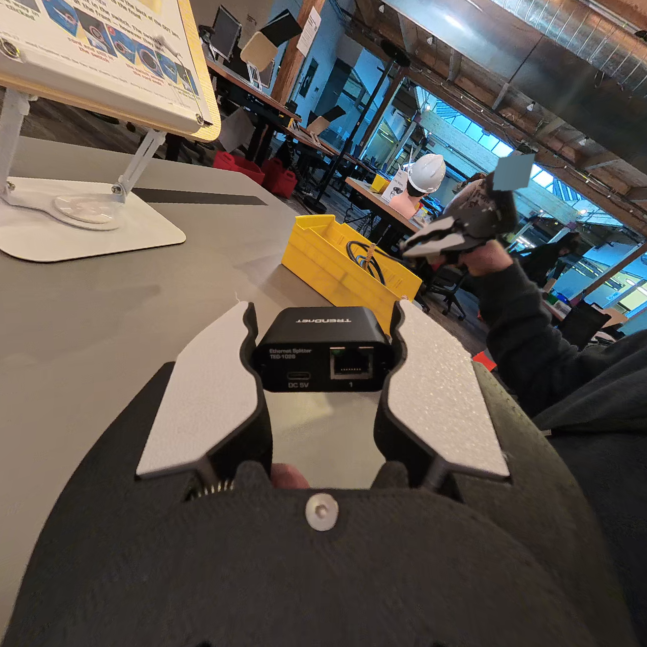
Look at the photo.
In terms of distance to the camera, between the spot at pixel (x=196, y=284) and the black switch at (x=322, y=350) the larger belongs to the spot at pixel (x=196, y=284).
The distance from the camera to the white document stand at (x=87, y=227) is 14 in.
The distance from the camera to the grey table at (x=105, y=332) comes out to 11 in.
